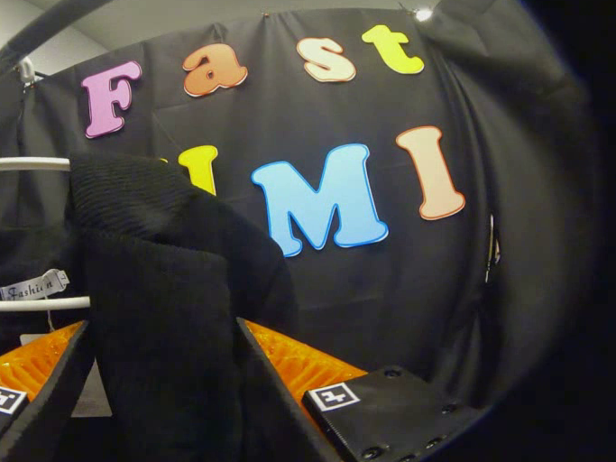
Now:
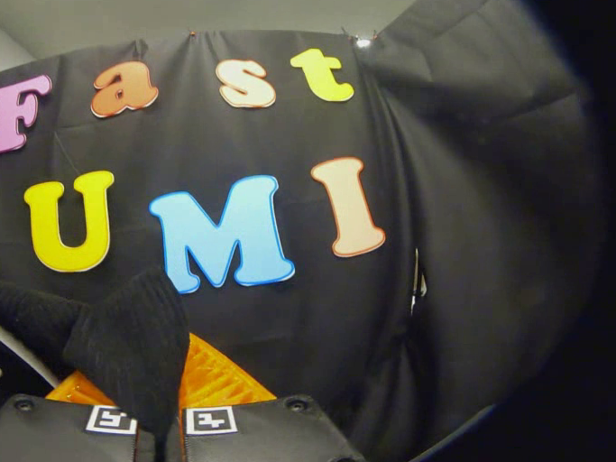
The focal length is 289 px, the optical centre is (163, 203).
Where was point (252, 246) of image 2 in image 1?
[349, 210]
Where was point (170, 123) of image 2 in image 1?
[262, 99]
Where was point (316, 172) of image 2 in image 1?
[400, 140]
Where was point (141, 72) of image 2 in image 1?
[226, 53]
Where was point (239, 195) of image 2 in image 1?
[334, 162]
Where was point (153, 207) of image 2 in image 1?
[255, 176]
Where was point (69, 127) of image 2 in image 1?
[166, 107]
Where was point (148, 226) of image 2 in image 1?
[250, 195]
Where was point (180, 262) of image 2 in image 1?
[284, 227]
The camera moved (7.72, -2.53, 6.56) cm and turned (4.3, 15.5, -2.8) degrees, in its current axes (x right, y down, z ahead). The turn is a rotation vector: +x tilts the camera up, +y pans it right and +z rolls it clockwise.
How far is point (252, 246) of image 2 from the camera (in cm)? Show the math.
Match in image 1: (349, 210)
Lens distortion: too large to triangulate
Estimated depth ≈ 67.2 cm
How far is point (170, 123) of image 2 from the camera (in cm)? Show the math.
Match in image 1: (262, 99)
Lens distortion: too large to triangulate
Estimated depth ≈ 82.3 cm
